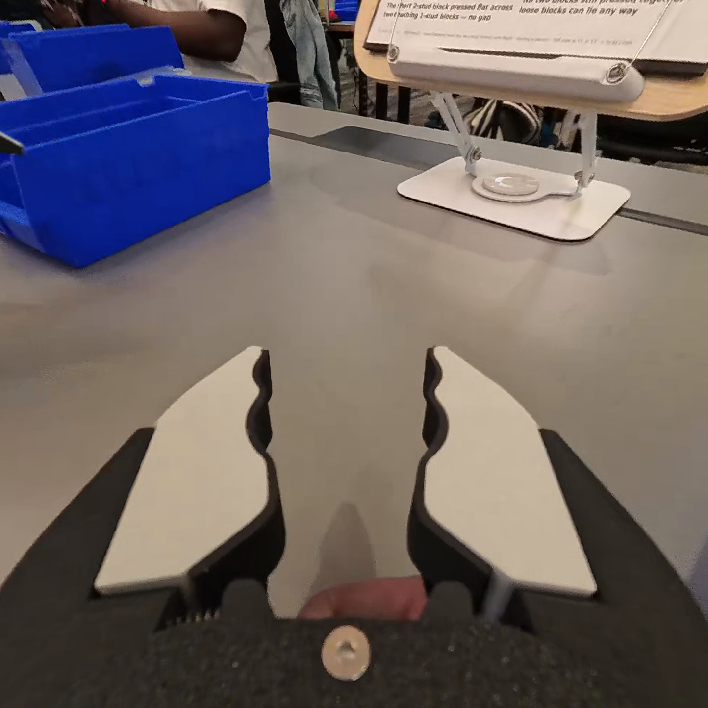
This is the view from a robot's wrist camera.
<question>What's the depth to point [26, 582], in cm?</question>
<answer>About 5.8 cm</answer>
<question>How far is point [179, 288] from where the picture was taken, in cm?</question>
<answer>About 34.7 cm</answer>
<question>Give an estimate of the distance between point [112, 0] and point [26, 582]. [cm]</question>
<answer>About 144.0 cm</answer>
